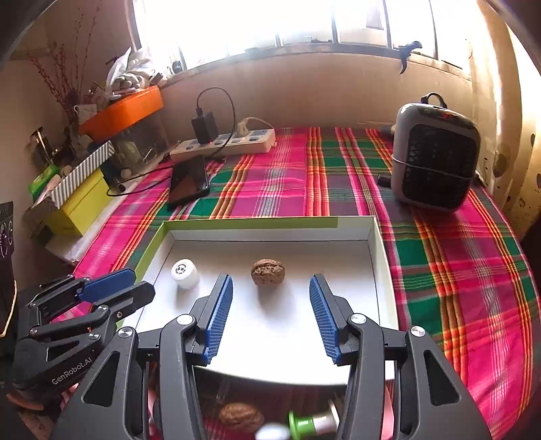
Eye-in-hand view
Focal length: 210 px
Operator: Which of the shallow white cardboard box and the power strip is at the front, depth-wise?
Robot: shallow white cardboard box
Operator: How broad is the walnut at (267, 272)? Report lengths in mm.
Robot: 30
